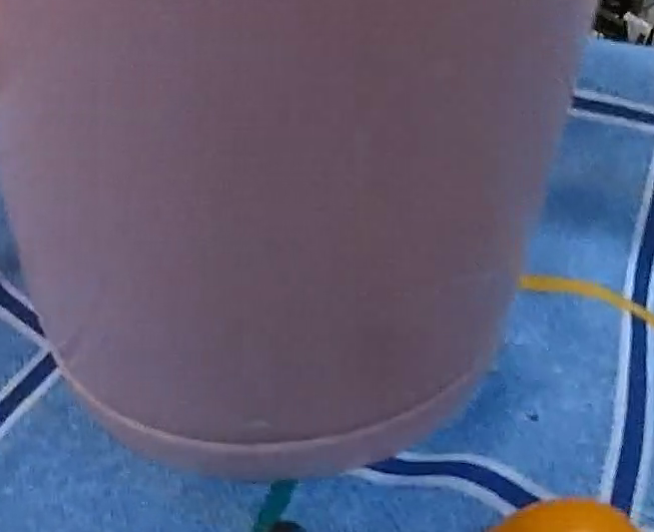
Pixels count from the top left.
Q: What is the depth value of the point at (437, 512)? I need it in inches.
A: 4.9 inches
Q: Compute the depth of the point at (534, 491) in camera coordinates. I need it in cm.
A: 12.4 centimeters
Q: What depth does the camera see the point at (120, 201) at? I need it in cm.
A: 9.6 centimeters
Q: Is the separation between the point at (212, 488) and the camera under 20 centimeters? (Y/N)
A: Y
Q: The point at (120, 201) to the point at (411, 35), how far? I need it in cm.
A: 5.1 centimeters
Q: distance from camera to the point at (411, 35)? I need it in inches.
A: 3.2 inches
